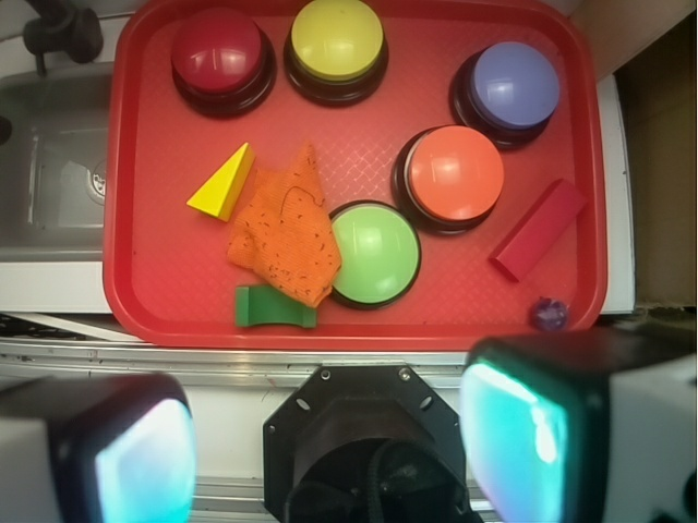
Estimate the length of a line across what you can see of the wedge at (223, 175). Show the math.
Physical size: about 5.0 cm
Opposite edges: (207, 213), (234, 153)
Size in pixels = sqrt((234 - 207)^2 + (213 - 153)^2) = 66 px
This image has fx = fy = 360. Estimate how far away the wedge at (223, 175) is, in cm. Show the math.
Distance = focal length * physical size / size in pixels = 360 * 5.0 / 66 = 27.3 cm
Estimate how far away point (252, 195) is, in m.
0.290
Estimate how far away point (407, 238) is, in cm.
27.3
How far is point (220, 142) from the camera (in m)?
0.294
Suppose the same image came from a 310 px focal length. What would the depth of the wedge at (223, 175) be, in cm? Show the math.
Distance = focal length * physical size / size in pixels = 310 * 5.0 / 66 = 23.5 cm
